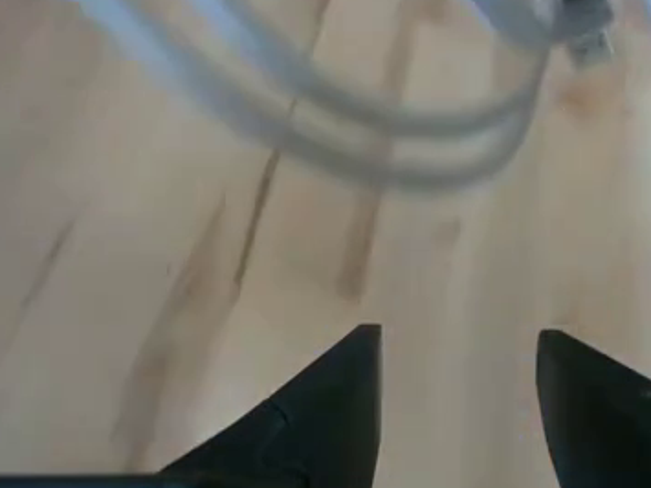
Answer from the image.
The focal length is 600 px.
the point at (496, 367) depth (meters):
0.23
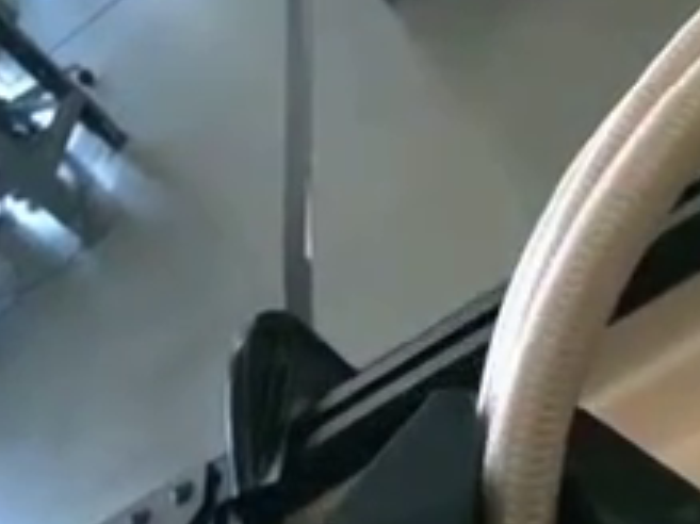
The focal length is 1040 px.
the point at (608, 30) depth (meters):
2.13
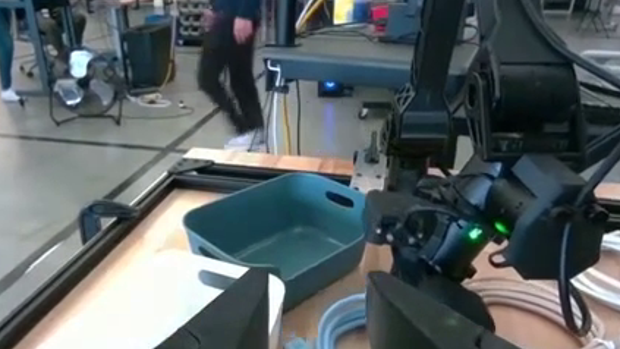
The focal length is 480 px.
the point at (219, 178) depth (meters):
0.76
